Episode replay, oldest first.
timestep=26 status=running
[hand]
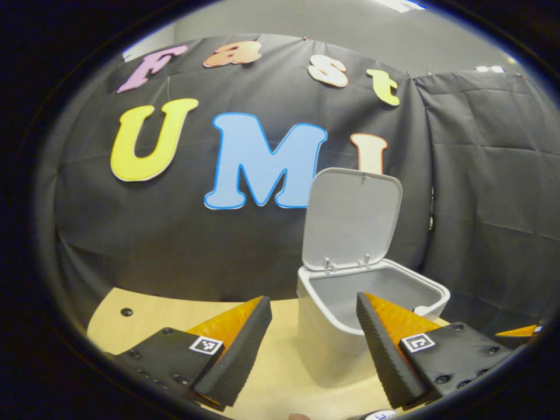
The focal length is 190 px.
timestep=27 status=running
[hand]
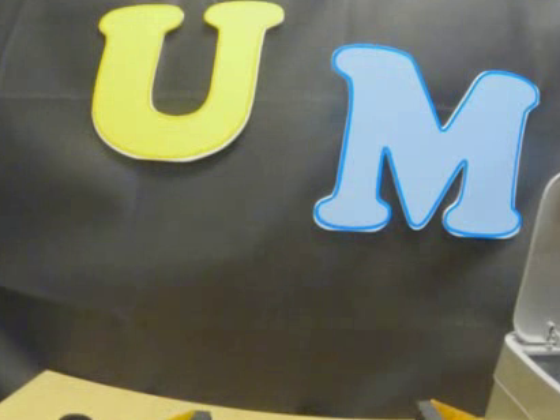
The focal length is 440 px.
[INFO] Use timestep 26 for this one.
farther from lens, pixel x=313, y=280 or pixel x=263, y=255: pixel x=263, y=255
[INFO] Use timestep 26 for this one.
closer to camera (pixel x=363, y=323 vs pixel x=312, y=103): pixel x=363, y=323
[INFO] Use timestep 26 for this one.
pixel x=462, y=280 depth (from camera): 48.5 centimetres
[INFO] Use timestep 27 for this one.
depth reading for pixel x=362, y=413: 68.9 centimetres
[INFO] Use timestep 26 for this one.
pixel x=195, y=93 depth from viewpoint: 47.3 centimetres
